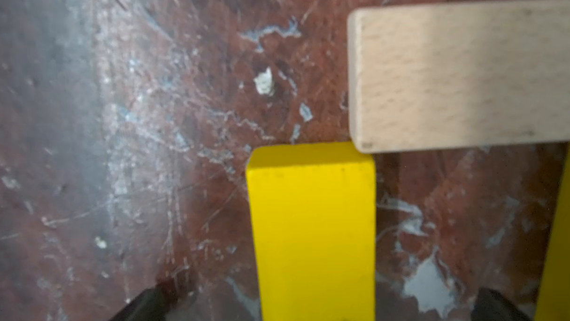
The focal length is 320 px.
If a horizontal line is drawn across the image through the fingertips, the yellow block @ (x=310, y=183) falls above it.
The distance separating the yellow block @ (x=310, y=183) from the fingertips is 1.7 inches.
